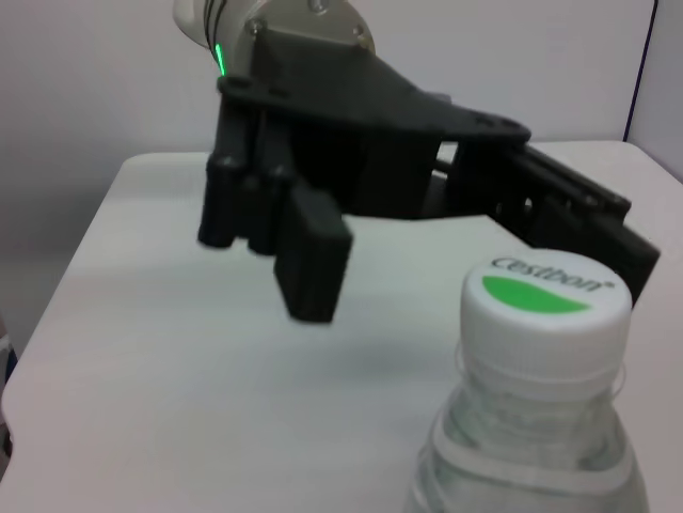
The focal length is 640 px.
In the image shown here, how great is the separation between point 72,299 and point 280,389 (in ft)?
0.641

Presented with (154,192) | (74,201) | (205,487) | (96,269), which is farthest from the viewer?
(74,201)

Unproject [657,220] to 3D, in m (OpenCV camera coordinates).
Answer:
(0.291, -0.035, 0.614)

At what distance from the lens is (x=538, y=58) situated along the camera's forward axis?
719 mm

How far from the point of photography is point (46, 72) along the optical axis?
683mm

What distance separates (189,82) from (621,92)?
0.487 m

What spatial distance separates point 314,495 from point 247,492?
37 mm

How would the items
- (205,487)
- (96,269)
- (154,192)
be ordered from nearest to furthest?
(205,487) < (96,269) < (154,192)

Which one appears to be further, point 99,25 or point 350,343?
point 99,25

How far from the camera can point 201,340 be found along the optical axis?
18.22 inches

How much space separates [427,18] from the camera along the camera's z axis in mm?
687

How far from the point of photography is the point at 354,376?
16.98 inches

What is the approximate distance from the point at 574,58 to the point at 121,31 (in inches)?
19.13

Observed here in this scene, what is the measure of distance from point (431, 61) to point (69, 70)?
384mm

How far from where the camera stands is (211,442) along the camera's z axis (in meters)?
0.383

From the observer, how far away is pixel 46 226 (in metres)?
0.786

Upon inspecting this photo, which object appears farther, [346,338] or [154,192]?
[154,192]

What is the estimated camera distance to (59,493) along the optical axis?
1.161 feet

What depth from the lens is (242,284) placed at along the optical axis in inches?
20.55

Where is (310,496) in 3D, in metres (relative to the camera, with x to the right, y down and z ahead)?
(-0.021, 0.129, 0.352)

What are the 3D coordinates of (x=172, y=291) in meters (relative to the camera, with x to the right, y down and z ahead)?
(-0.140, 0.026, 0.514)

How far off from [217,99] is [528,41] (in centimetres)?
34.6
